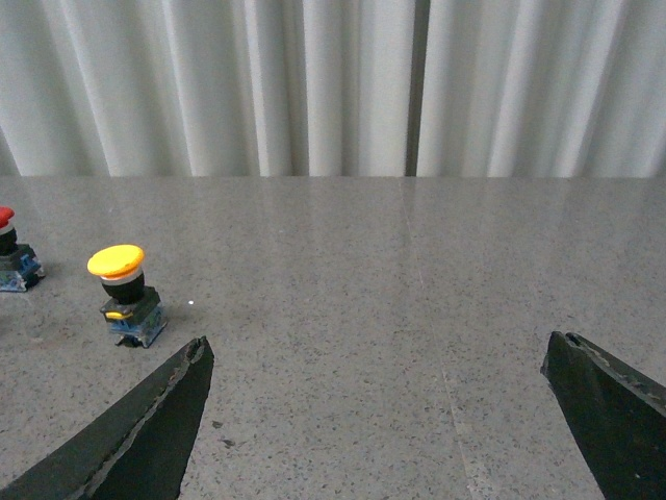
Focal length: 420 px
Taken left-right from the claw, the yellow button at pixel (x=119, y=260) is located 16.5 centimetres to the left.
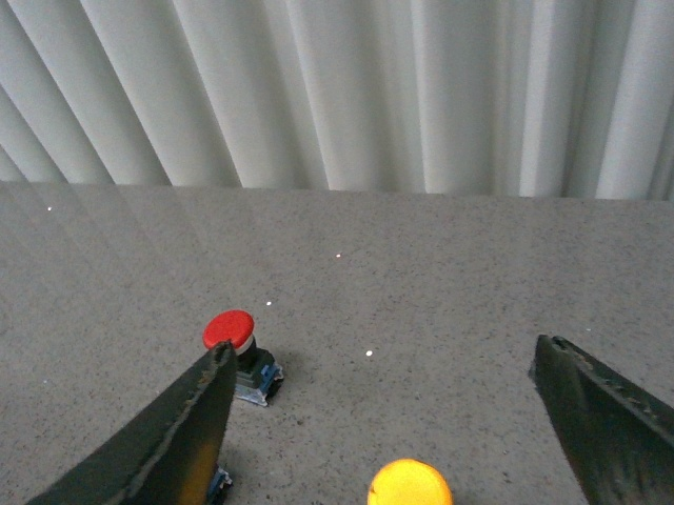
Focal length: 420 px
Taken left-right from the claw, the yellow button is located 2.6 centimetres to the right.
